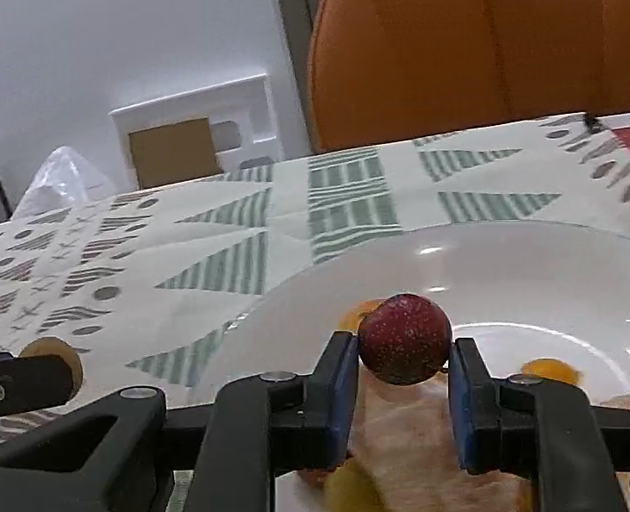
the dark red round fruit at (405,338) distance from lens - 14.0cm.
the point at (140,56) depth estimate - 170.3cm.
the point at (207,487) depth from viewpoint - 7.0cm.
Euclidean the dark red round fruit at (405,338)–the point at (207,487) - 7.8cm.
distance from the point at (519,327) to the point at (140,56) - 164.8cm.
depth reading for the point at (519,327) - 27.9cm.
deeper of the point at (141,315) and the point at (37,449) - The point at (141,315).
